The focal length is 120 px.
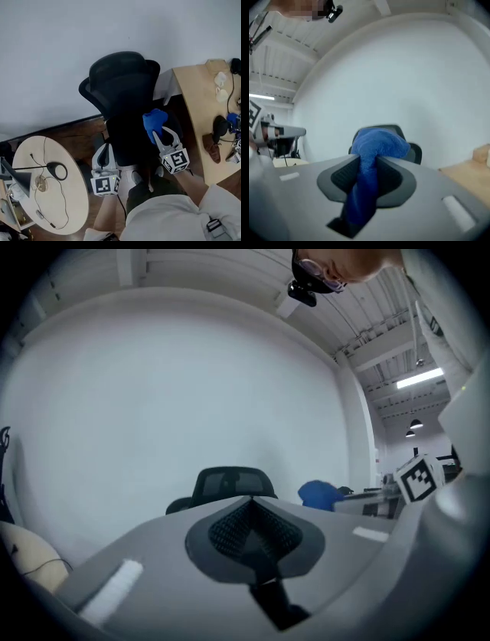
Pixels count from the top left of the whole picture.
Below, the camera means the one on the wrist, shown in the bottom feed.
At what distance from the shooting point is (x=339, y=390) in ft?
3.33

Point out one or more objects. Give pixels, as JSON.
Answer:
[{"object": "blue cloth", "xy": [322, 495]}]

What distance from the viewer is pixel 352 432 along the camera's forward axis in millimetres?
915
